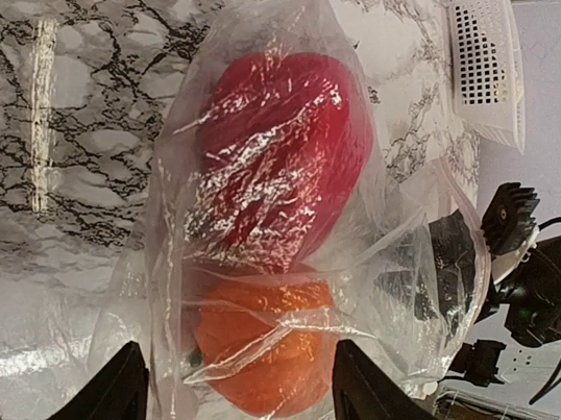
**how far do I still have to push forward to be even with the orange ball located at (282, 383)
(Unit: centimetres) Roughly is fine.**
2

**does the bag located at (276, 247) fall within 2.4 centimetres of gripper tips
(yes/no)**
no

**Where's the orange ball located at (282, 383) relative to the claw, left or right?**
right

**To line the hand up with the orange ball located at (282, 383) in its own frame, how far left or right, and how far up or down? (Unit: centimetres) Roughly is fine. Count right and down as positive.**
(2, 4)

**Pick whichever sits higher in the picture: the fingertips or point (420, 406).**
the fingertips

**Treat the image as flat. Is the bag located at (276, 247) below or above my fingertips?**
above

